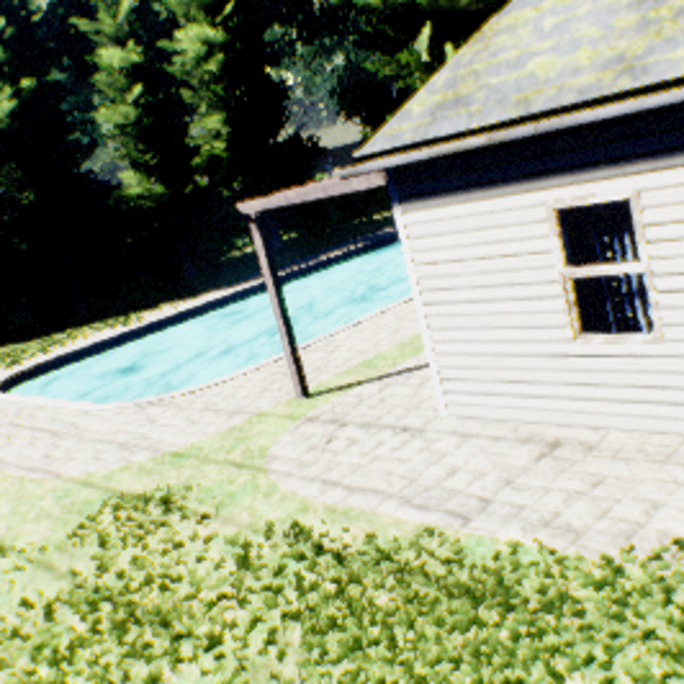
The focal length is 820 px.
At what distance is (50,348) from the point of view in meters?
25.5

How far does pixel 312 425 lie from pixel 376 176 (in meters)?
3.59

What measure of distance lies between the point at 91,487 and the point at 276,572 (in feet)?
15.7

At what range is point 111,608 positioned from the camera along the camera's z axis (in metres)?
7.75

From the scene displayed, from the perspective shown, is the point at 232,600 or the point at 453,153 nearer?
the point at 232,600

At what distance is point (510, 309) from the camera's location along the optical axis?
9352 millimetres

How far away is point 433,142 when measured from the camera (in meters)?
9.09

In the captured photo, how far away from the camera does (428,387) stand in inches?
475

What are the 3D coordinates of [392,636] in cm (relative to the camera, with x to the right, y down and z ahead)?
(37, 219, 614)

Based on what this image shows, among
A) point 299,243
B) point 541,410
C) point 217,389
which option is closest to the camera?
point 541,410

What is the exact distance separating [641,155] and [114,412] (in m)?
10.8

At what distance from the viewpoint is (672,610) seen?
225 inches

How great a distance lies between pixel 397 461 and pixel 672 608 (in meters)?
4.18

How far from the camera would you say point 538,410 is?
9.54m

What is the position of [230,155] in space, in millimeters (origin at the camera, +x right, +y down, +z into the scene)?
(-5211, -8642, 37972)

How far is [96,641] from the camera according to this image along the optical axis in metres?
7.18

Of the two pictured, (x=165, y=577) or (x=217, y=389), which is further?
(x=217, y=389)

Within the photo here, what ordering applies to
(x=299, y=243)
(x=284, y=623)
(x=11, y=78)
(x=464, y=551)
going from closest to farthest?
(x=284, y=623) < (x=464, y=551) < (x=11, y=78) < (x=299, y=243)

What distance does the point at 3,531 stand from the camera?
34.5 ft

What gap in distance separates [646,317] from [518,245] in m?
1.53

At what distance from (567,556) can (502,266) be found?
3671 mm

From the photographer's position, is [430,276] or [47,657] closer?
[47,657]

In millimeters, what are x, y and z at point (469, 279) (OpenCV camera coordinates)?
(1478, -739, 9625)
